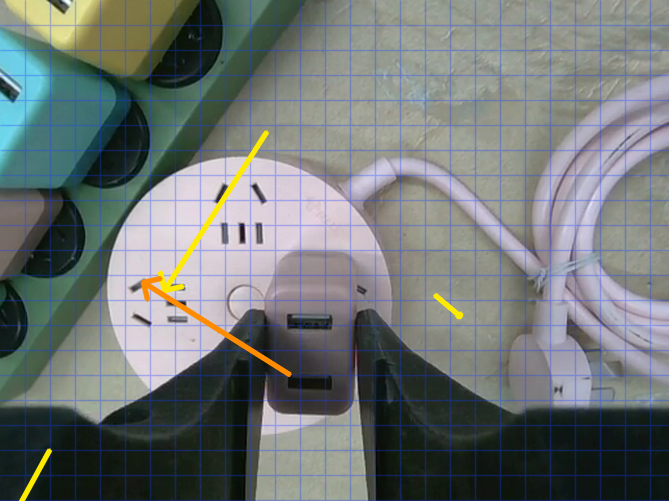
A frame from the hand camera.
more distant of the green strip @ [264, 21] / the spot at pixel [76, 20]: The green strip @ [264, 21]
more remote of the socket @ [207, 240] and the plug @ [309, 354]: The socket
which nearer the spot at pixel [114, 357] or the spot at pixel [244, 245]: The spot at pixel [244, 245]
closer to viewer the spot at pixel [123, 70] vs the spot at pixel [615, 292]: The spot at pixel [123, 70]
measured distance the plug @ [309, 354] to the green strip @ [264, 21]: 0.113 m
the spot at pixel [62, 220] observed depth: 0.186 m
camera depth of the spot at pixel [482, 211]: 0.200 m
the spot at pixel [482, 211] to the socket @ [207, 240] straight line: 0.106 m
